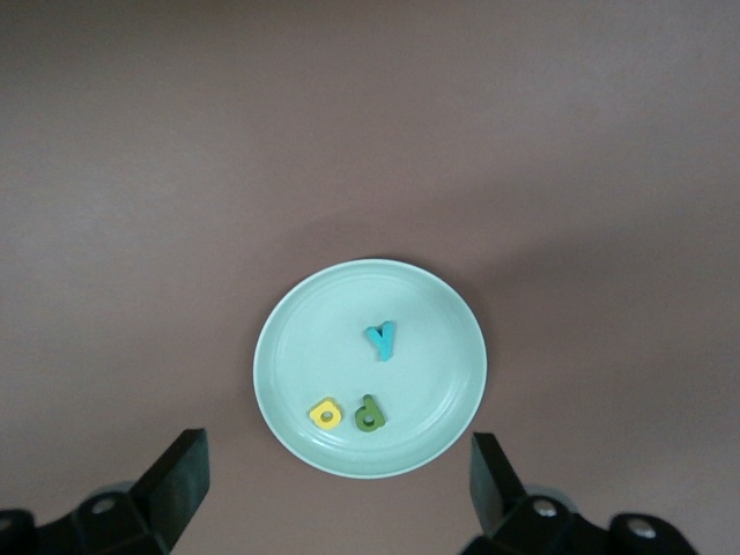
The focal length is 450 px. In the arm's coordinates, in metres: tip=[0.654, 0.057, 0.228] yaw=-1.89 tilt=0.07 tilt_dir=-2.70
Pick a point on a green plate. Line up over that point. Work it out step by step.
Green plate: pixel (450, 347)
Spot straight below the gripper: (345, 305)
Offset right in the picture ≈ 0.092 m
Offset up in the picture ≈ -0.040 m
Picture right, in the arm's axes = (cos(yaw), sin(yaw)) = (cos(-1.89), sin(-1.89)) = (-0.314, -0.949)
Picture up, in the arm's axes = (-sin(yaw), cos(yaw)) = (0.949, -0.314)
Move = offset right * picture right + offset up * picture up = 0.092 * (-0.314, -0.949) + (-0.040) * (0.949, -0.314) = (-0.067, -0.075) m
Goal = tip + move = (0.654, 0.057) + (-0.067, -0.075) = (0.587, -0.018) m
Distance to move = sqrt((-0.067)^2 + (-0.075)^2) = 0.101 m
Lined up already (within 0.02 m)? 0.101 >= 0.02, so no
